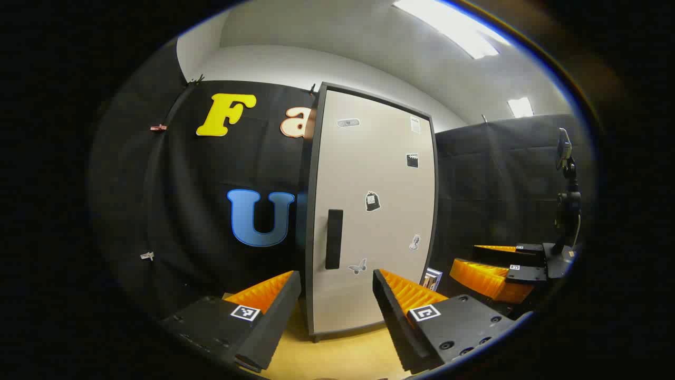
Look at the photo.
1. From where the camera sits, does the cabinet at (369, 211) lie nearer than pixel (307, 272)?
No
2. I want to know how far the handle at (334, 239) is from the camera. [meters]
0.348 meters
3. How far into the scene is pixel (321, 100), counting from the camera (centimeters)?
37.2 centimeters
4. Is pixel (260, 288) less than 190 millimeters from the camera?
Yes
